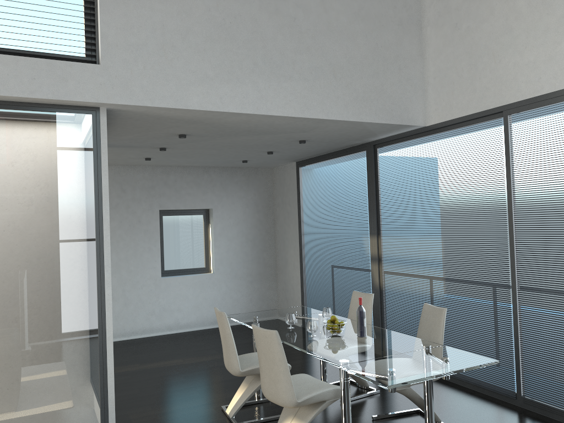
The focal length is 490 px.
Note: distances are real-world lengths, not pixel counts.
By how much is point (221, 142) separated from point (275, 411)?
121 inches

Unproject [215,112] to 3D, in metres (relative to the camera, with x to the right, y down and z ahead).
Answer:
(-0.58, -0.87, 4.27)

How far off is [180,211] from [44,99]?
4.64m

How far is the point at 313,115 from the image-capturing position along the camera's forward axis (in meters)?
4.67

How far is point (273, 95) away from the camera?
4.49 meters

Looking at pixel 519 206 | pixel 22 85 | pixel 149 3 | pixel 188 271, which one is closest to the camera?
pixel 22 85

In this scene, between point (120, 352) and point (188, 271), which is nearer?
point (120, 352)

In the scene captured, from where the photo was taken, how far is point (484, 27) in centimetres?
459

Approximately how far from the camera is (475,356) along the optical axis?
339 cm

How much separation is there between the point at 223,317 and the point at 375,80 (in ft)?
9.22

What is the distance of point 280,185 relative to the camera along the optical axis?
335 inches

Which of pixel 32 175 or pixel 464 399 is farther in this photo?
pixel 464 399

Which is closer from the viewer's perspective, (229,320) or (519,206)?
(519,206)

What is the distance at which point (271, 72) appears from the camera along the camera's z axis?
14.7 ft

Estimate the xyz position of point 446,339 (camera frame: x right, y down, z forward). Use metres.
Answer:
(1.72, 1.34, 5.12)

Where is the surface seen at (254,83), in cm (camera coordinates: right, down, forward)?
(-25, -116, 441)

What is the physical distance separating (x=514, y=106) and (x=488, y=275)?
156 centimetres

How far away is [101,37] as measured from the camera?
383 centimetres

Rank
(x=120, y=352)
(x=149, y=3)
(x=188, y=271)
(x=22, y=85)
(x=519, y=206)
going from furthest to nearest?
(x=188, y=271), (x=120, y=352), (x=519, y=206), (x=149, y=3), (x=22, y=85)

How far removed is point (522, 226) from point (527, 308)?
0.72 metres

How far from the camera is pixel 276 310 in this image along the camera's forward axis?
17.8 ft

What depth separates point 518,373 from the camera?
14.3ft

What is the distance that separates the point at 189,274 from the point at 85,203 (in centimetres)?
451
